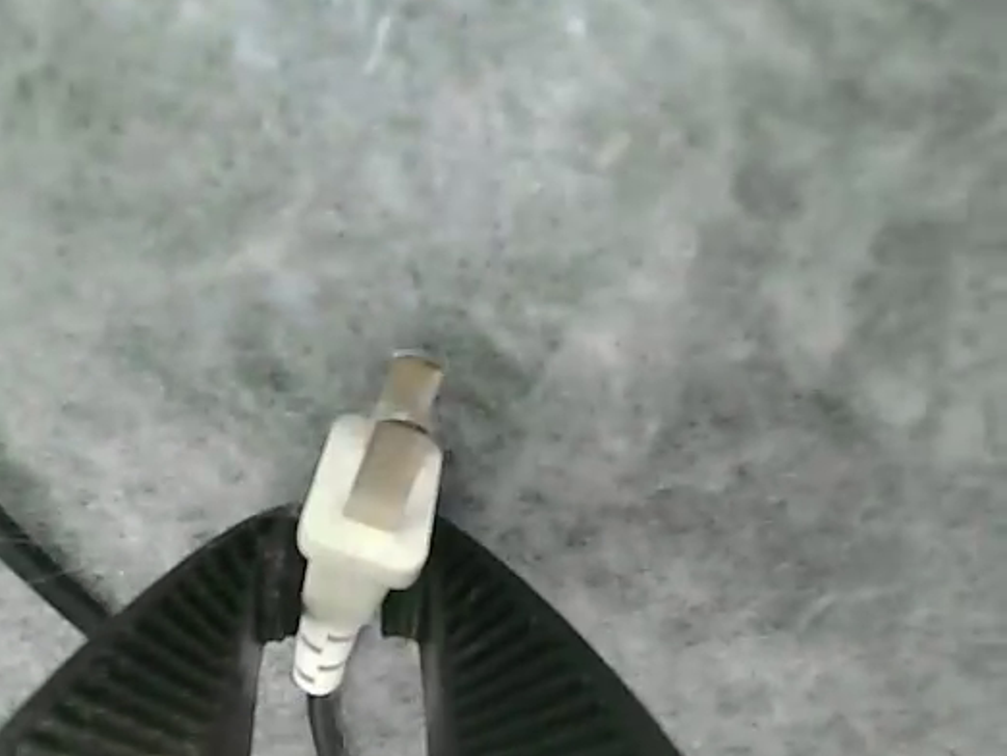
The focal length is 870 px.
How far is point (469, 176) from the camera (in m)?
0.096
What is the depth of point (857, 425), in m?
0.109
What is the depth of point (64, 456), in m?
0.113
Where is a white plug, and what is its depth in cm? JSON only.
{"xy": [371, 506], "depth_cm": 10.2}
